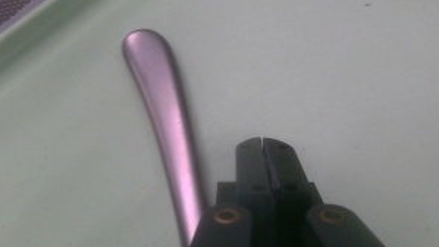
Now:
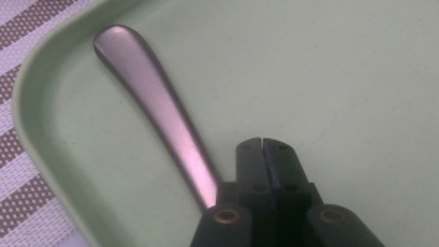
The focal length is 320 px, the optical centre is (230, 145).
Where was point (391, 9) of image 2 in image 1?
[235, 75]
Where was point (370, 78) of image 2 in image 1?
[216, 157]
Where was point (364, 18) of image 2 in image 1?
[207, 89]
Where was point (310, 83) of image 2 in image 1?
[150, 173]
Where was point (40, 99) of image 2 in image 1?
out of view
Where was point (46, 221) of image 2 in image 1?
out of view
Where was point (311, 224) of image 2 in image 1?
on the gripper
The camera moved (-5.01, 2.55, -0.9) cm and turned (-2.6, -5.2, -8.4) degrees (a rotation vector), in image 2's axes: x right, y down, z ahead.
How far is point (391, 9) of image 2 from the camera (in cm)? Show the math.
Same point in image 1: (235, 75)
Lens distortion: small
Without the rotation = (235, 75) rotated by (2.6, 5.2, 8.4) degrees = (276, 63)
Shift in x = 276 - 391 = -115 px
Pixels from centre = 276 - 230 = 46 px
Depth = (focal length * move right - pixels from centre * move ahead) / shift = (320 * (-5.01) - 46 * (-0.9)) / (-115) = (-1603.2 - (-41.4)) / (-115) = -1561.8 / (-115) = 13.6 cm
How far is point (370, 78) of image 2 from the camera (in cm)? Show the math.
Same point in image 1: (216, 157)
Lens distortion: small
Without the rotation = (216, 157) rotated by (2.6, 5.2, 8.4) degrees = (244, 142)
Shift in x = 244 - 370 = -126 px
Pixels from centre = 244 - 230 = 14 px
Depth = (focal length * move right - pixels from centre * move ahead) / shift = (320 * (-5.01) - 14 * (-0.9)) / (-126) = (-1603.2 - (-12.6)) / (-126) = -1590.6 / (-126) = 12.6 cm
